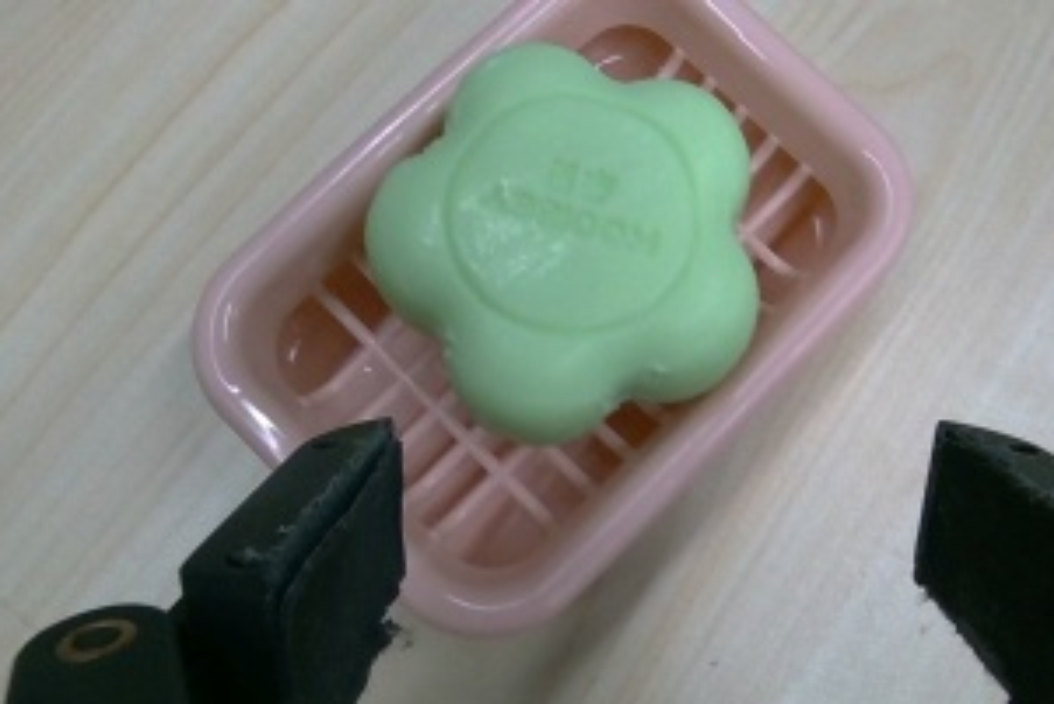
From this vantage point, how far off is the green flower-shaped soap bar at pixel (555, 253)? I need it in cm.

The depth is 11.6 cm.

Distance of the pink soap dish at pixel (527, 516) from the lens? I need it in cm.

Maybe 14.6 cm.

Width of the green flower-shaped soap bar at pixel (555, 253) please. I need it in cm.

Somewhere near 6.2 cm.

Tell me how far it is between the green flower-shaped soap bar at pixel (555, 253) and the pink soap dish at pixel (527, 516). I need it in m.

They're about 0.054 m apart.

